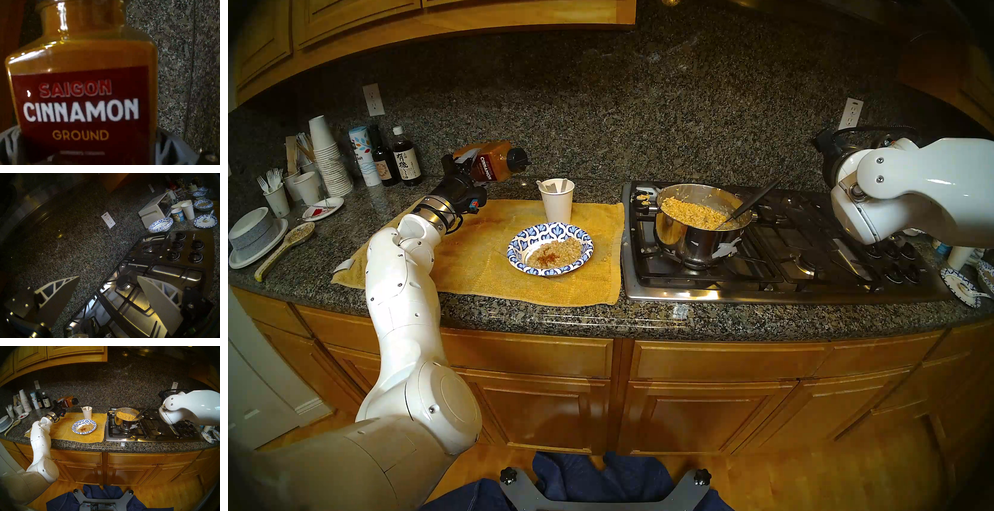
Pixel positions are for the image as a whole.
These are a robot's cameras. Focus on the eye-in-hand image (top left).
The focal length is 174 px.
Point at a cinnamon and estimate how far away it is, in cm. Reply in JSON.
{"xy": [83, 74], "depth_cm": 7.9}
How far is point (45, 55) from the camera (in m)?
0.080
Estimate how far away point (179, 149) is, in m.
0.082
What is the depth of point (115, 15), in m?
0.089
